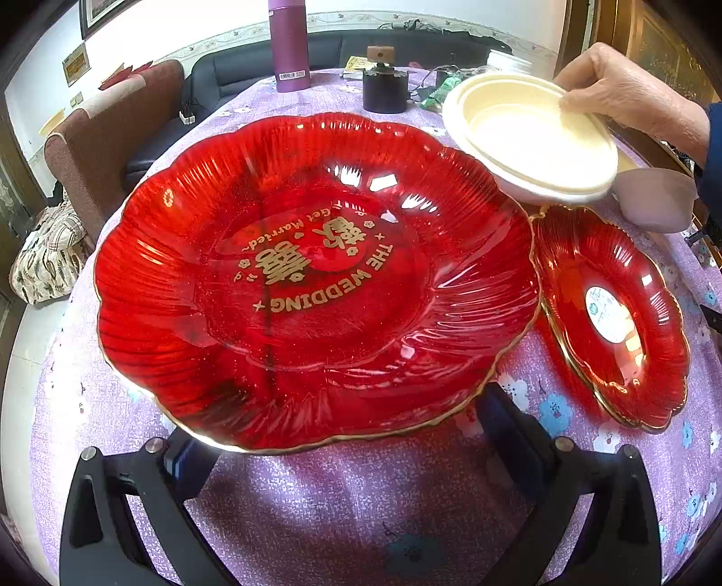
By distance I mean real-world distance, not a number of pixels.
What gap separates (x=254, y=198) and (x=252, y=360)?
0.110 meters

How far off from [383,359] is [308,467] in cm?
5.3

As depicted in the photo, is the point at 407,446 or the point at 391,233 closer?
the point at 407,446

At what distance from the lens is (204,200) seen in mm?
142

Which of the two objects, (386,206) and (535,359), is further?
(386,206)

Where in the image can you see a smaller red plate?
[618, 316]

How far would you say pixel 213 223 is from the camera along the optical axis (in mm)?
147

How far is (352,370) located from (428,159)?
0.421ft

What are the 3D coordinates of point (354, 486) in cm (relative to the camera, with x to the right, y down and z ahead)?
(-0.2, 6.8, 8.7)

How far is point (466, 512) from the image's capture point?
79mm

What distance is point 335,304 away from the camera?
0.421ft

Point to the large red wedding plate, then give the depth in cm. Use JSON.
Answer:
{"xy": [312, 280], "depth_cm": 13.5}

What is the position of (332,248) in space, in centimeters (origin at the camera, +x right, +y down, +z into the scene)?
(-1.5, -3.0, 14.7)

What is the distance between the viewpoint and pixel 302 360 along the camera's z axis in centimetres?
11.3

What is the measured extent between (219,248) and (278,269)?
4.3 centimetres

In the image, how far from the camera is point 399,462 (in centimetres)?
9.3

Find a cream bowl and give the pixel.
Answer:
(533, 135)

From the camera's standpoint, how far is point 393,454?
0.095 meters

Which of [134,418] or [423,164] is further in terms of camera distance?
[423,164]

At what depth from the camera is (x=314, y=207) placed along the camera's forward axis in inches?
6.49
